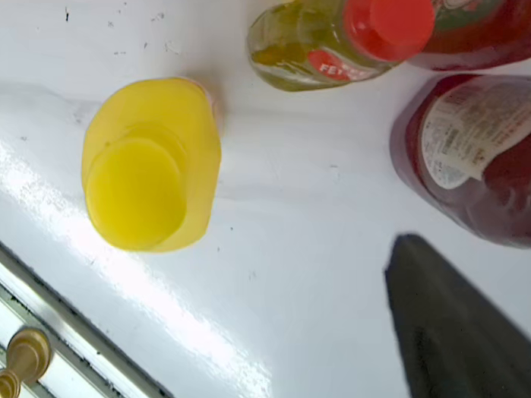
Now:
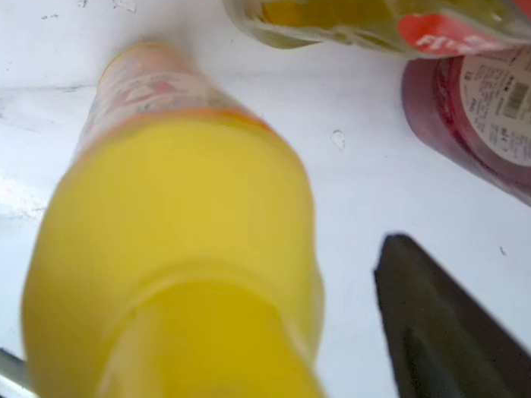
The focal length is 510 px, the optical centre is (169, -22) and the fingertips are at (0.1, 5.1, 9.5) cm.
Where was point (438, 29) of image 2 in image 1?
[328, 60]
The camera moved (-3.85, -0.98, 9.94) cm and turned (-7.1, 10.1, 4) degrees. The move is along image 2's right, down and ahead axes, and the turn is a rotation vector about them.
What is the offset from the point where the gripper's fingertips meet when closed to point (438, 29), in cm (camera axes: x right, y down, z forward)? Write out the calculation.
Same point in image 1: (328, 60)
Lens distortion: small
Corrected for the turn = (328, 60) rotated by (7.1, -10.1, -4) degrees = (235, -14)
Disparity in x = 235 − 438 = -203 px
Pixels from centre = 235 − 169 = 66 px
Depth = (focal length × move right − pixels from centre × move ahead) ÷ disparity = (510 × (-3.85) − 66 × 9.94) ÷ (-203) = (-1963.5 − 656.04) ÷ (-203) = -2619.54 ÷ (-203) = 12.9 cm
Right of the camera = (x − centre x) × depth ÷ focal length = (438 − 169) × 12.9 ÷ 510 = 6.8 cm
Down from the camera = (y − centre y) × depth ÷ focal length = (29 − (-22)) × 12.9 ÷ 510 = 1.3 cm
From the fingertips = (right, down, depth) − fingertips = (6.8, 1.3, 12.9) − (0.1, 5.1, 9.5) = (6.7, -3.8, 3.4) cm
Between the fingers? no
